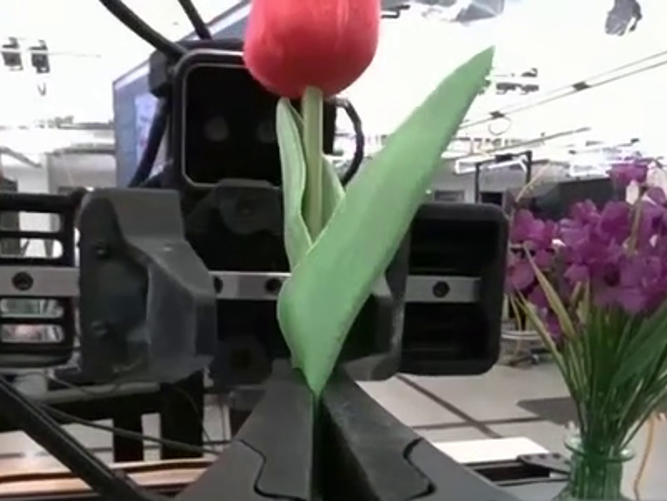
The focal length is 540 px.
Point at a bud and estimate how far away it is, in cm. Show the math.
Position in the image: (313, 40)
Endpoints: (243, 49), (376, 49)
Apparent size = 376 − 243 = 133 px
Physical size ≈ 3.0 cm
Depth = focal length × physical size / apparent size = 540 × 3.0 / 133 = 12.2 cm
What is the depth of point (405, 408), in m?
3.352
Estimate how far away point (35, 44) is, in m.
4.119
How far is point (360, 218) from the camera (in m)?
0.100
